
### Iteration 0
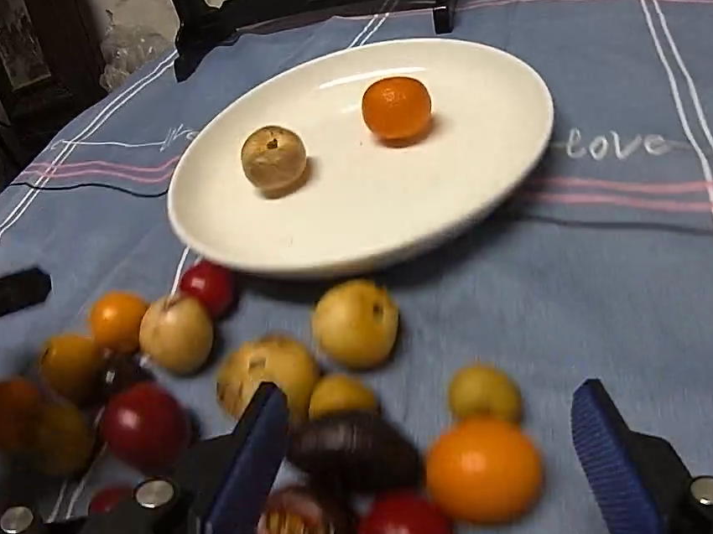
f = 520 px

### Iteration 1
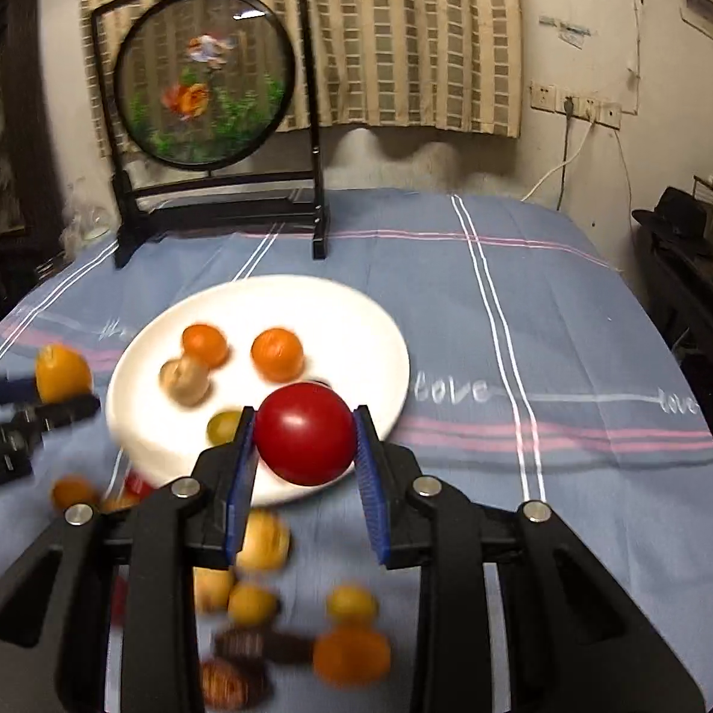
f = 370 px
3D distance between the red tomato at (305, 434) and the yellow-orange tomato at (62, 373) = 6.0 inches
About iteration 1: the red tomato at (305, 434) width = 1.2 inches
